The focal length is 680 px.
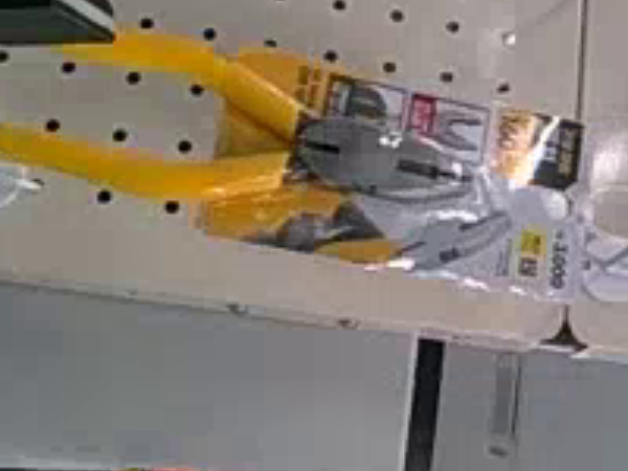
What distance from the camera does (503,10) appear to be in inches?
13.59

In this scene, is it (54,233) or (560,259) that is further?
(54,233)

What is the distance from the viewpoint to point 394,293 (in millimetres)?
307

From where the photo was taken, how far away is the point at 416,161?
0.238 metres

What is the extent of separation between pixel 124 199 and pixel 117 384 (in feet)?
0.272

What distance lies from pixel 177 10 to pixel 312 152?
0.483ft

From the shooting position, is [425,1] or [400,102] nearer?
[400,102]

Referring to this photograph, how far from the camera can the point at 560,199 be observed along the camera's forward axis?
24.1 cm

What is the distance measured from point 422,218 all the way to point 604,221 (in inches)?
5.15

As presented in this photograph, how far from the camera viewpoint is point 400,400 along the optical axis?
31.9cm

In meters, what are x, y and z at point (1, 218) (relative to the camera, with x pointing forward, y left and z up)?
(0.317, 0.131, 0.007)

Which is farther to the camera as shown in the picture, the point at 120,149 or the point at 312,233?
the point at 120,149

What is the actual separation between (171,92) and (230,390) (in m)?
0.141

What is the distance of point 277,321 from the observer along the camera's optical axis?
0.325 meters

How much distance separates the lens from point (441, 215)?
0.775 ft

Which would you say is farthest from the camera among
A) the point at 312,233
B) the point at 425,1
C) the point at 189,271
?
the point at 425,1

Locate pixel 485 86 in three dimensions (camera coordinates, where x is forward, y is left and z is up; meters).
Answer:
(0.334, -0.086, 0.075)

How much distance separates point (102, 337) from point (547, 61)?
254mm

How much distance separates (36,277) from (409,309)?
16.3cm

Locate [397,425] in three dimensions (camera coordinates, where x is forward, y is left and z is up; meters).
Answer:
(0.317, -0.040, -0.090)

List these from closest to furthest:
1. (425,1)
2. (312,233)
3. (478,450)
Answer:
(312,233), (425,1), (478,450)

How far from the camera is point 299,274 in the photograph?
1.014 ft

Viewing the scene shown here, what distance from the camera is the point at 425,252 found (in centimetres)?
23.5
